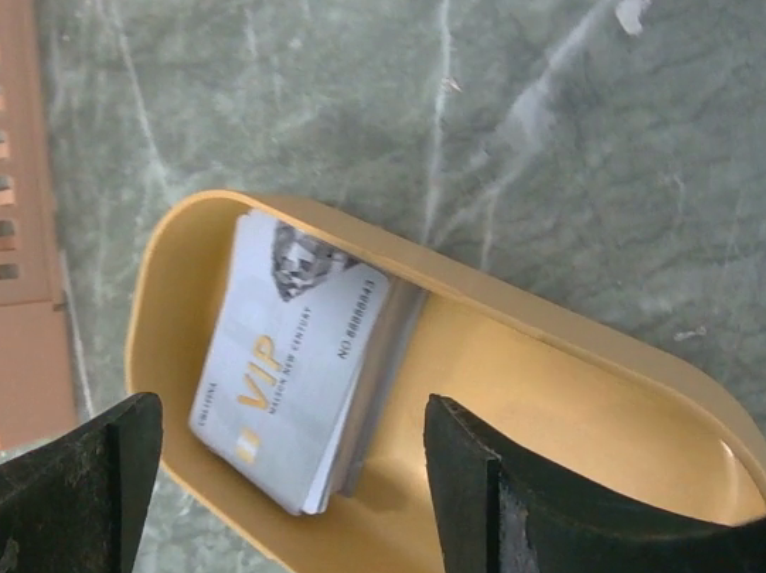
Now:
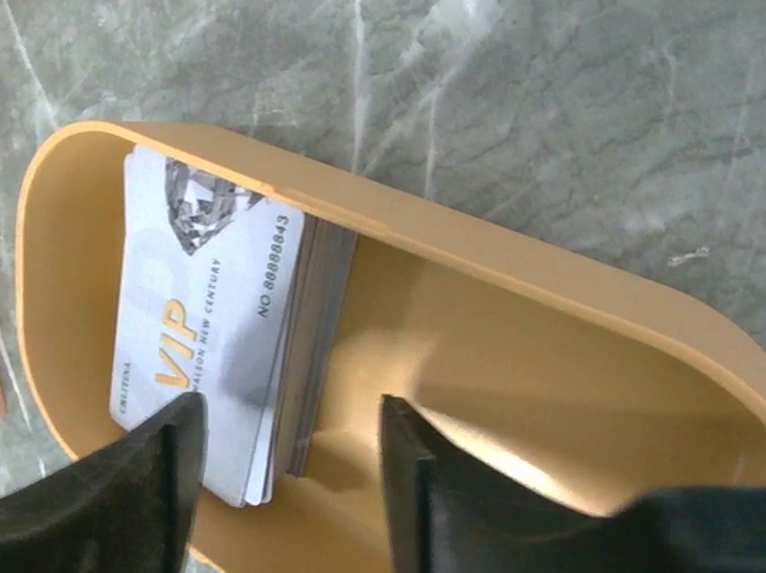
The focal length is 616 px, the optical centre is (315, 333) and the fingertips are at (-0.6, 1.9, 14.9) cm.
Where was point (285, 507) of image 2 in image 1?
[333, 520]
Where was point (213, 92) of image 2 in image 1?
[308, 171]
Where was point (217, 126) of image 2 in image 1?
[312, 199]
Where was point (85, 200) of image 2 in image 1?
[200, 249]
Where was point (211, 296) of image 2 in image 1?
[299, 337]
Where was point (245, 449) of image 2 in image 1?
[310, 465]
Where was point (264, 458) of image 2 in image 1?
[325, 474]
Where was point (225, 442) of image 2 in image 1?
[295, 457]
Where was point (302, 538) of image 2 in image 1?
[349, 548]
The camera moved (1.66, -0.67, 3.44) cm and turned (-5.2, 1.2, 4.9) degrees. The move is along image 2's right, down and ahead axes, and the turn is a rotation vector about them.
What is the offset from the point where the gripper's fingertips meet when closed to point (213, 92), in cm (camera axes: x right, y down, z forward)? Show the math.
Match in image 1: (308, 171)
Lens distortion: small
Without the rotation = (308, 171) rotated by (5.2, -1.2, -4.9) degrees = (278, 111)
Shift in x = 278 − 213 = 65 px
Pixels from centre = 278 − 315 = -37 px
Depth = (focal length × move right − pixels from centre × move ahead) ÷ shift = (616 × 1.66 − (-37) × 3.44) ÷ 65 = (1022.56 − (-127.28)) ÷ 65 = 1149.84 ÷ 65 = 17.7 cm
Right of the camera = (x − centre x) × depth ÷ focal length = (213 − 315) × 17.7 ÷ 616 = -2.9 cm
Down from the camera = (y − centre y) × depth ÷ focal length = (92 − 333) × 17.7 ÷ 616 = -6.9 cm
From the fingertips = (right, down, depth) − fingertips = (-2.9, -6.9, 17.7) − (-0.6, 1.9, 14.9) = (-2.3, -8.8, 2.8) cm
Is that point where the fingertips would close? no
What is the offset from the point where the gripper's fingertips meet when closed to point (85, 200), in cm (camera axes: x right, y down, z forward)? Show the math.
Match in image 1: (200, 249)
Lens distortion: small
Without the rotation = (200, 249) rotated by (5.2, -1.2, -4.9) degrees = (175, 202)
Shift in x = 175 − 85 = 90 px
Pixels from centre = 175 − 315 = -140 px
Depth = (focal length × move right − pixels from centre × move ahead) ÷ shift = (616 × 1.66 − (-140) × 3.44) ÷ 90 = (1022.56 − (-481.6)) ÷ 90 = 1504.16 ÷ 90 = 16.7 cm
Right of the camera = (x − centre x) × depth ÷ focal length = (85 − 315) × 16.7 ÷ 616 = -6.2 cm
Down from the camera = (y − centre y) × depth ÷ focal length = (200 − 333) × 16.7 ÷ 616 = -3.6 cm
From the fingertips = (right, down, depth) − fingertips = (-6.2, -3.6, 16.7) − (-0.6, 1.9, 14.9) = (-5.6, -5.5, 1.8) cm
Is that point where the fingertips would close? no
